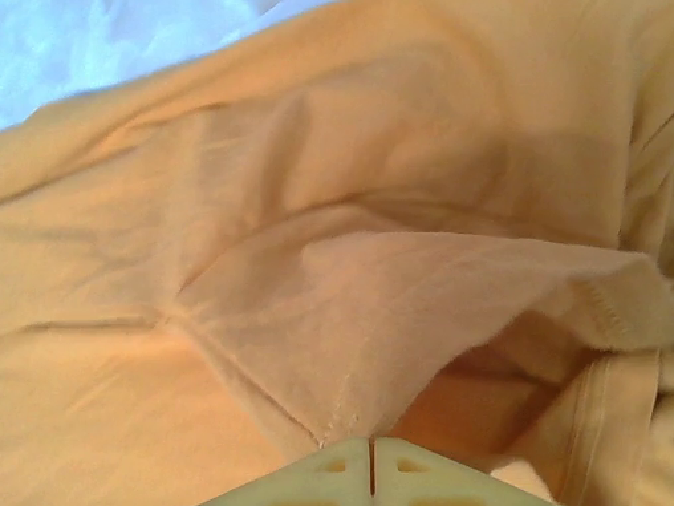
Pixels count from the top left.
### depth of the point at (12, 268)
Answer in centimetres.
27.8cm.

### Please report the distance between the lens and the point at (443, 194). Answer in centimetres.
21.3cm.

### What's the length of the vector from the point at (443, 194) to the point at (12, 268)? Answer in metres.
0.224m.

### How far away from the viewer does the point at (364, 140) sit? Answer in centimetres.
21.9cm.

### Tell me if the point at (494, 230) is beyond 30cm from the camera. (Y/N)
N.

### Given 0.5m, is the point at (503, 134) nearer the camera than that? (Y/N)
Y.

